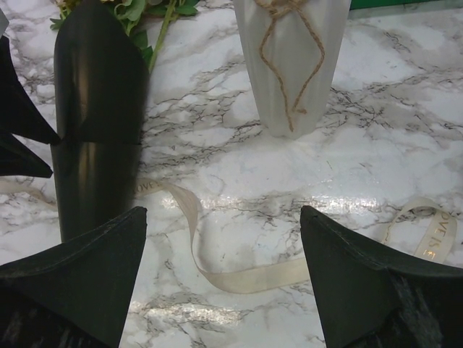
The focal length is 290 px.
Q: If a sideways scanning beam hits the cream ribbon near [262, 278] after the marble near [385, 146], is it travelling toward the right or left?
A: left
Q: In standard image coordinates, where y grows downward, which of the marble near [385, 146] or the cream ribbon near [262, 278] has the larger y value?
A: the cream ribbon
Q: Which direction, left or right, must x grow across the image so that the cream ribbon near [262, 278] gets a smaller x than the marble near [385, 146]?
A: right
